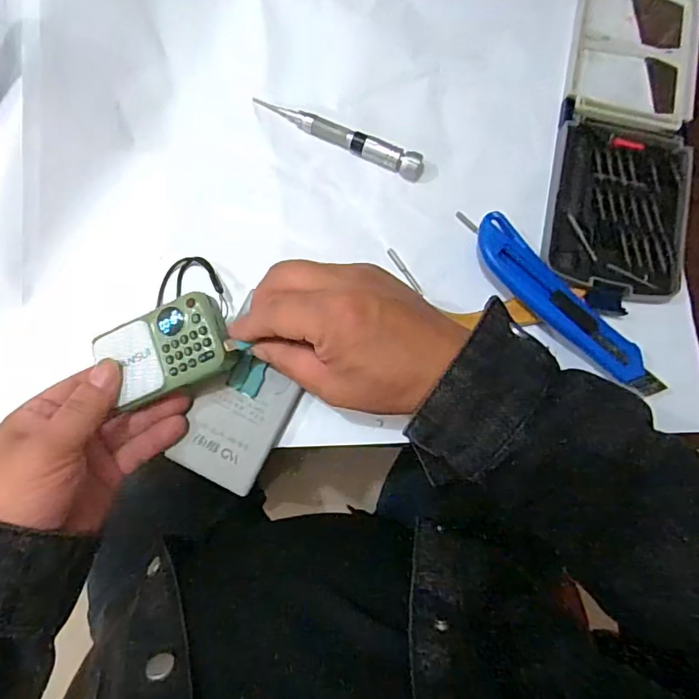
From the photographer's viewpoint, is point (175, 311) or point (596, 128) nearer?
point (175, 311)

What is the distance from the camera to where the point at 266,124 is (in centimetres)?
41.3

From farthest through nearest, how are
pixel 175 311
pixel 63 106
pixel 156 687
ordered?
pixel 63 106 > pixel 175 311 > pixel 156 687

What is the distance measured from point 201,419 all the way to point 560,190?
328 mm

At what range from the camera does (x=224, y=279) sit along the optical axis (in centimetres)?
39.2

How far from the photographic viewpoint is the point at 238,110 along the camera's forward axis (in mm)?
412

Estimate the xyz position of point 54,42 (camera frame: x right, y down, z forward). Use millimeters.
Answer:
(-218, -227, 354)

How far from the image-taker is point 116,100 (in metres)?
0.384

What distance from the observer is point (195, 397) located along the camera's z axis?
0.364 m

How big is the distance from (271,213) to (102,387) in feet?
0.619

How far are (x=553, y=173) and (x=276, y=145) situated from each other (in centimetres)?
22.7

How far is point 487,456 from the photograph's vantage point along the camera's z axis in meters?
0.290

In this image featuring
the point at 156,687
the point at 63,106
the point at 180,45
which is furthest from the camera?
the point at 180,45

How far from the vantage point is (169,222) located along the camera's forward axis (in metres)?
0.400

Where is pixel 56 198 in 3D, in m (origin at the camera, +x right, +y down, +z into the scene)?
(-0.223, -0.115, 0.370)

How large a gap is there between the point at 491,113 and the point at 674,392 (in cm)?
26.8

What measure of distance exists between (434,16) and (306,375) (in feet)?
1.102

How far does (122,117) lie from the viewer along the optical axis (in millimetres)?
387

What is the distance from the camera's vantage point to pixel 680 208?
0.412 metres

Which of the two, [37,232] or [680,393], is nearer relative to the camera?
[37,232]

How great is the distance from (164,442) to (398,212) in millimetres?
247

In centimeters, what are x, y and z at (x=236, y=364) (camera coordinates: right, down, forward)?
(-8.3, 1.0, 36.8)
